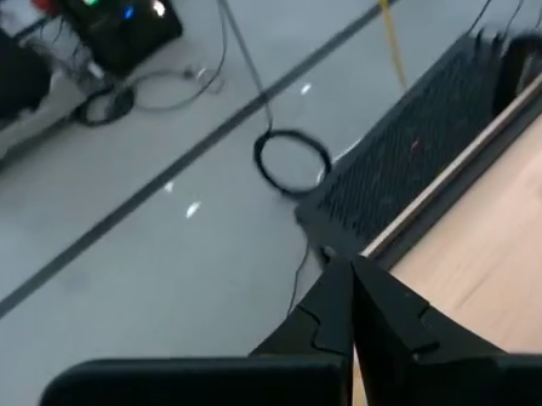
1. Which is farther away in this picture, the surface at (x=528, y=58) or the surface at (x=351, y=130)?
the surface at (x=351, y=130)
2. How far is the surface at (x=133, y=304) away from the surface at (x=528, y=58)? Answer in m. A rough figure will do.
1.3 m
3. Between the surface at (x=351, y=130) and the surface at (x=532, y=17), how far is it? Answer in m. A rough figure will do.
1.0 m
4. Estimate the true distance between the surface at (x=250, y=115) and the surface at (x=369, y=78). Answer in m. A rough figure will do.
0.5 m
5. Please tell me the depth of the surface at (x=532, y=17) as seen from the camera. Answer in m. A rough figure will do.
1.6 m
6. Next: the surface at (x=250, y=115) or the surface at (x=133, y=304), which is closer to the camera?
the surface at (x=133, y=304)
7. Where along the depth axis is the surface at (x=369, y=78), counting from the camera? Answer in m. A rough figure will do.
1.7 m
